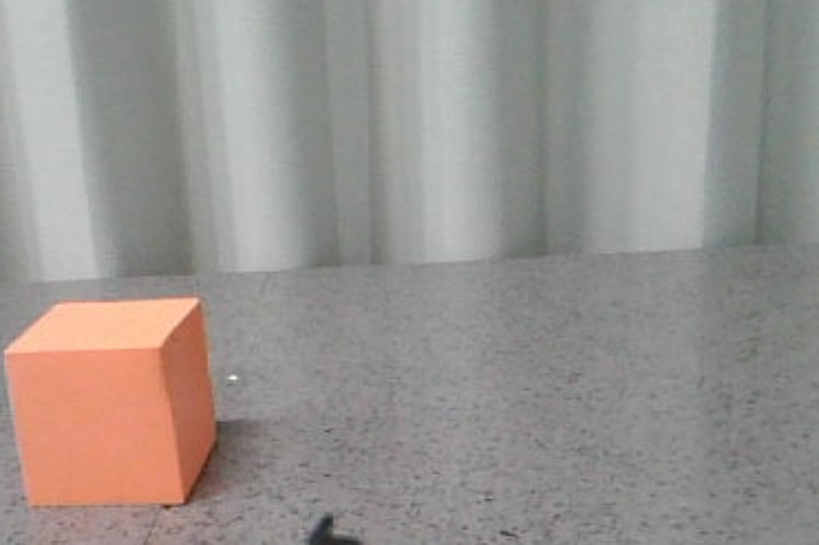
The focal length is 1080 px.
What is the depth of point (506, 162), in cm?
68.8
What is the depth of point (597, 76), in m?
0.68
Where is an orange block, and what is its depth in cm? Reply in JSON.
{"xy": [111, 402], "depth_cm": 39.1}
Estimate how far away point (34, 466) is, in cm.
40.2
